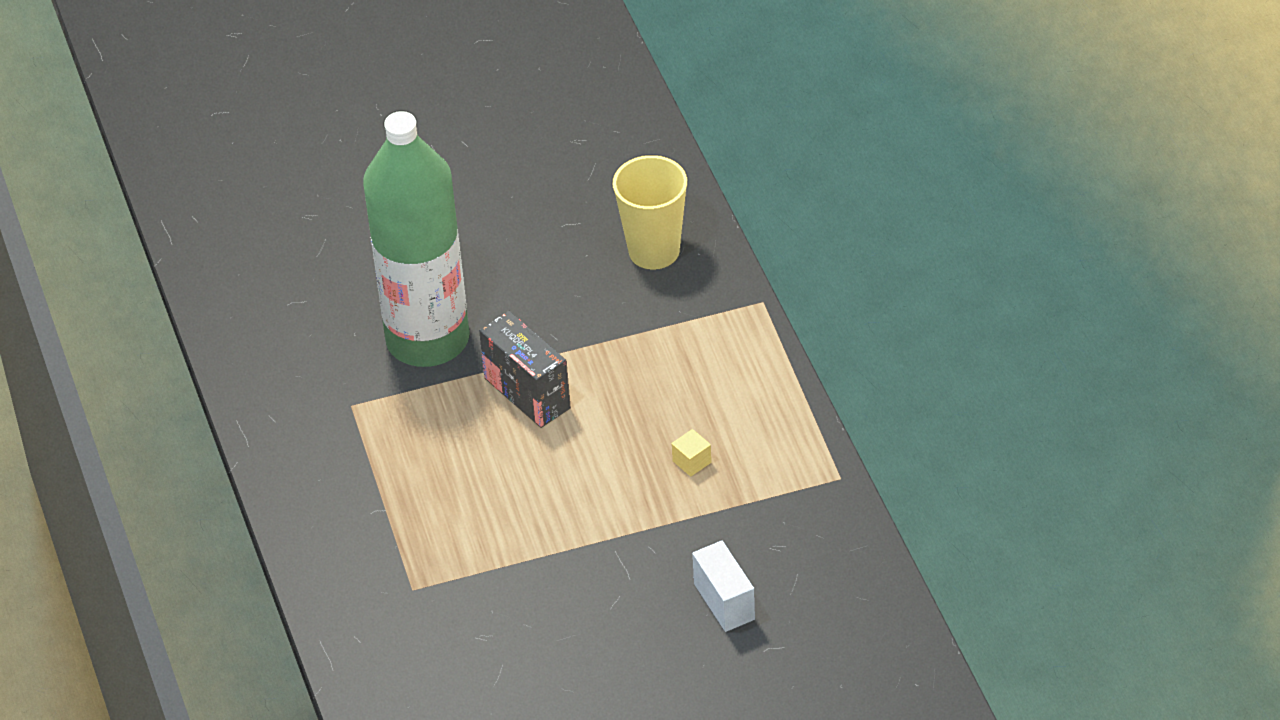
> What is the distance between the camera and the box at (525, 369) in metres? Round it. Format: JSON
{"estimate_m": 3.9}
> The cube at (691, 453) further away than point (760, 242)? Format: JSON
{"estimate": false}
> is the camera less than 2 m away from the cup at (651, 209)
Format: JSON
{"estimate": false}
